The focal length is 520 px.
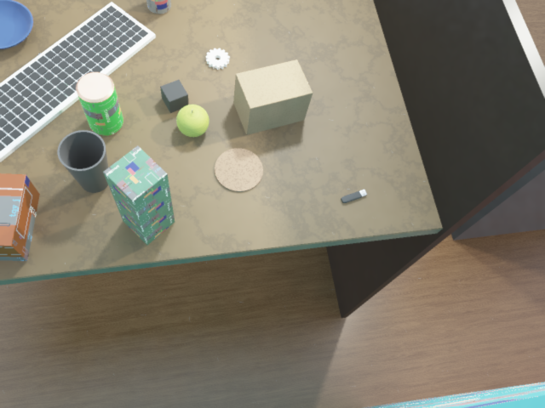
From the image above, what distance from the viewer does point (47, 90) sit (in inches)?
40.58

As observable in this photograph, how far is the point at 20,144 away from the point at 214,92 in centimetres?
39.3

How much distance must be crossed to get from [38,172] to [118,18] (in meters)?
0.39

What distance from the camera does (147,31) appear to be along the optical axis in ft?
3.68

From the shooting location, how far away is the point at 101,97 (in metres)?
0.92

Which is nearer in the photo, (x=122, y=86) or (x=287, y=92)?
(x=287, y=92)

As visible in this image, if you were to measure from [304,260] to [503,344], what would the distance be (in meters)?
0.77

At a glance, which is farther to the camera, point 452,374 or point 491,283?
point 491,283

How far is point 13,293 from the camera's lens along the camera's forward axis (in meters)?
1.72

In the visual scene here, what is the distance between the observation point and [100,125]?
0.98 m

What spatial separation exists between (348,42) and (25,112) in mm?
710

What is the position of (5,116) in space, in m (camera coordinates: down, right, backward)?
(-0.170, -0.515, -0.998)

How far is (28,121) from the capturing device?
3.275 feet

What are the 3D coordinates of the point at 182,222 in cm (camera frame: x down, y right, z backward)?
(3.4, -16.9, -97.1)

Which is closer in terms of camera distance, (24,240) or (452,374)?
(24,240)

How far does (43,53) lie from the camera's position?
106.8 cm

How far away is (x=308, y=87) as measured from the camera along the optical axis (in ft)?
3.31
